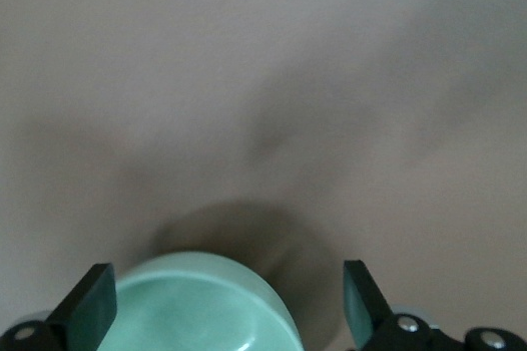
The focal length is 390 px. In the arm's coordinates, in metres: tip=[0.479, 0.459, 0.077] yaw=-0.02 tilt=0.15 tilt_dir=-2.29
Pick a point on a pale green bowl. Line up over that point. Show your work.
Pale green bowl: at (192, 308)
Going straight down, the gripper lands at: (251, 191)
Gap right in the picture ≈ -0.038 m
Gap up in the picture ≈ -0.081 m
Picture right, in the arm's axes = (cos(yaw), sin(yaw)) = (cos(-0.02), sin(-0.02)) = (1.000, -0.020)
Picture up, in the arm's axes = (-sin(yaw), cos(yaw)) = (0.020, 1.000)
Move = gap right × picture right + gap up × picture up = -0.038 × (1.000, -0.020) + (-0.081) × (0.020, 1.000) = (-0.040, -0.080) m
Target = tip + move = (0.479, 0.459) + (-0.040, -0.080) = (0.439, 0.379) m
Distance to move = √((-0.040)² + (-0.080)²) = 0.089 m
Lined up before moving (within 0.02 m)? 0.089 ≥ 0.02, so no
